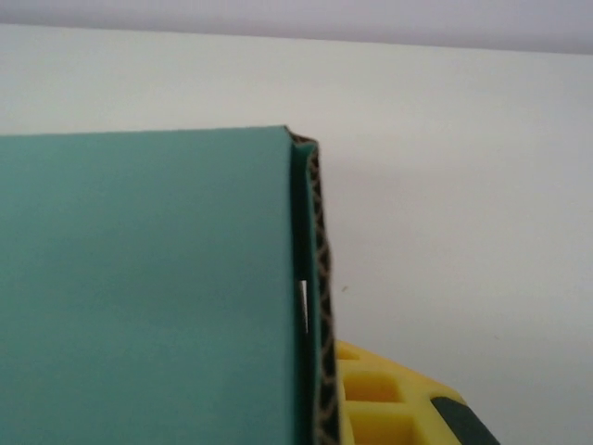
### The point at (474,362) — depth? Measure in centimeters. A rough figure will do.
22cm

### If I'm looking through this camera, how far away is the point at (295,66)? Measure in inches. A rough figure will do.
16in

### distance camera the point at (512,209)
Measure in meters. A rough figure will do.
0.29m

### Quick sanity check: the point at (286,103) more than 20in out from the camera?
no

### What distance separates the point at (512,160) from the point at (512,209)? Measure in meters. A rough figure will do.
0.06m

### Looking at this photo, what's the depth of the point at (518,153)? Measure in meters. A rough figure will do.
0.32m

